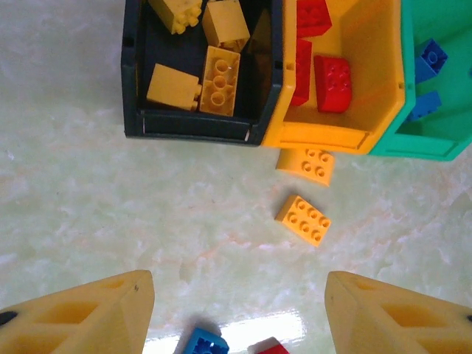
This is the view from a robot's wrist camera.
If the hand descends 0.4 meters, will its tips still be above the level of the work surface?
no
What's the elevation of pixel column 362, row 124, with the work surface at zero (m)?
0.035 meters
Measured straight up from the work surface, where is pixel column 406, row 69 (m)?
0.080 meters
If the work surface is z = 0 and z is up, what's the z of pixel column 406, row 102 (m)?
0.079 meters
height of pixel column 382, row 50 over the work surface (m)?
0.065 meters
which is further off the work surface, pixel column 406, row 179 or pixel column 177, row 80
pixel column 177, row 80
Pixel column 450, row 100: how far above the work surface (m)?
0.040 meters
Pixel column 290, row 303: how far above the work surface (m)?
0.000 meters
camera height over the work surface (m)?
0.282 meters
